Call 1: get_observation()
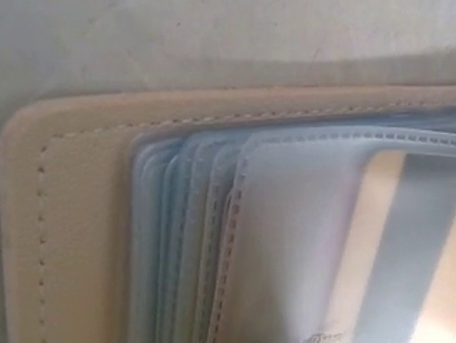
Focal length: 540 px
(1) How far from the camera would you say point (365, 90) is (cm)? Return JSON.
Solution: {"result_cm": 8.5}
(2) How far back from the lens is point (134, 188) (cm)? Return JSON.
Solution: {"result_cm": 6.8}
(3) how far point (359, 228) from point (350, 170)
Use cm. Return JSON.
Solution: {"result_cm": 1.1}
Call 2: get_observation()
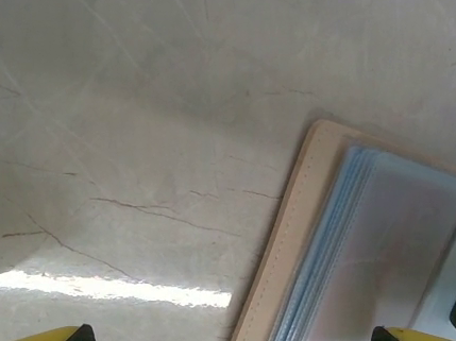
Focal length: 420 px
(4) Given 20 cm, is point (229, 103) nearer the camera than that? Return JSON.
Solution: {"result": true}
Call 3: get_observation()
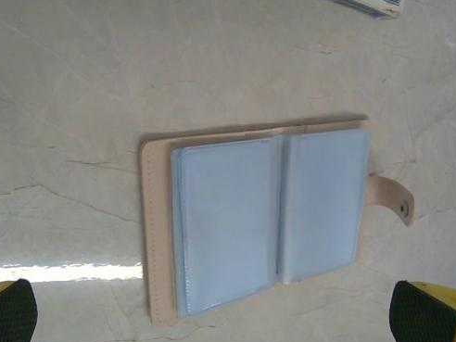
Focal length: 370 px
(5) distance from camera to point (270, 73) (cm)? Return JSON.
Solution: {"result_cm": 20.3}
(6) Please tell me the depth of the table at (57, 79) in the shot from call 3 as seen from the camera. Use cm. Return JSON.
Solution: {"result_cm": 15.0}
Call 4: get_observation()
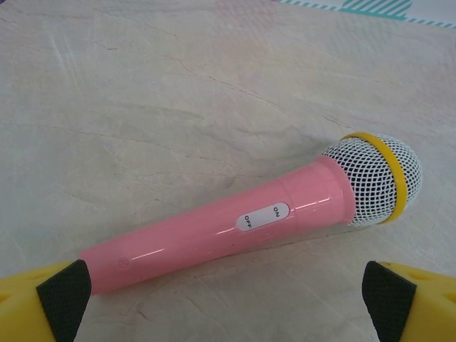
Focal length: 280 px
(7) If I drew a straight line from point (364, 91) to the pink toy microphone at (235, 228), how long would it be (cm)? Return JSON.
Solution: {"result_cm": 20.1}
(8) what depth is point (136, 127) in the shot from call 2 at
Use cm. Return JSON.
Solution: {"result_cm": 11.3}
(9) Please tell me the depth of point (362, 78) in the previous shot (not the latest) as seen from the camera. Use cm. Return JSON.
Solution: {"result_cm": 23.9}
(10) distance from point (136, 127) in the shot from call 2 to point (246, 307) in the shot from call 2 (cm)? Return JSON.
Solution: {"result_cm": 7.4}
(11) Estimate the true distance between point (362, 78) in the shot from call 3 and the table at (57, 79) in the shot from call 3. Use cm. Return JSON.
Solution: {"result_cm": 18.3}
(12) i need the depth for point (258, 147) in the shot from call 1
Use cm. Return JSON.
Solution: {"result_cm": 7.1}
